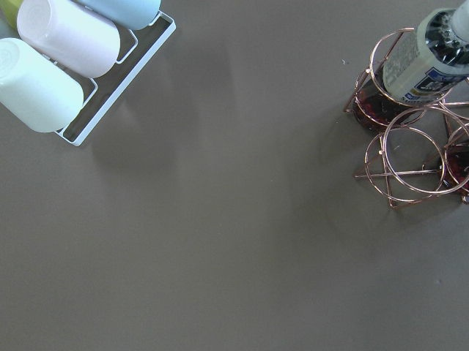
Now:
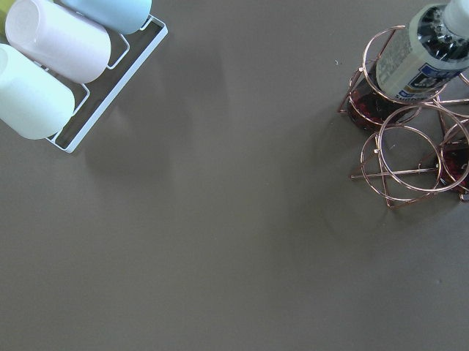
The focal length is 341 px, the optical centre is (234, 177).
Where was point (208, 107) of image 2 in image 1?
[214, 104]
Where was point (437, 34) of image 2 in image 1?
[445, 39]
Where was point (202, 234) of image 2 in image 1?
[206, 229]
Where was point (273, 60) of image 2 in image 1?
[280, 58]
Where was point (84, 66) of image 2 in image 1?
[93, 61]
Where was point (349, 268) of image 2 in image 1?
[350, 266]
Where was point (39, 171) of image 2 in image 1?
[46, 163]
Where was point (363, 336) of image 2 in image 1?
[362, 333]
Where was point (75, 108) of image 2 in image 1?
[84, 102]
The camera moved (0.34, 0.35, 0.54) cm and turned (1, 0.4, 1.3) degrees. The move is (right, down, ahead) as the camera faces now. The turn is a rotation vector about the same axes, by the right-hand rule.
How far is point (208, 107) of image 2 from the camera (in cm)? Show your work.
Same point in image 1: (214, 104)
Lens distortion: small
Without the rotation = (214, 104) rotated by (-1, -0.4, -1.3) degrees = (210, 111)
Disparity in y = 111 - 107 = 4 px, too small to triangulate
Estimated depth ≈ 46.5 cm
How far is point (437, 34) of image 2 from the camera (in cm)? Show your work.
Same point in image 1: (445, 39)
Lens distortion: small
Without the rotation = (445, 39) rotated by (-1, -0.4, -1.3) degrees = (437, 42)
Disparity in y = 42 - 34 = 8 px, too small to triangulate
Estimated depth ≈ 26.1 cm
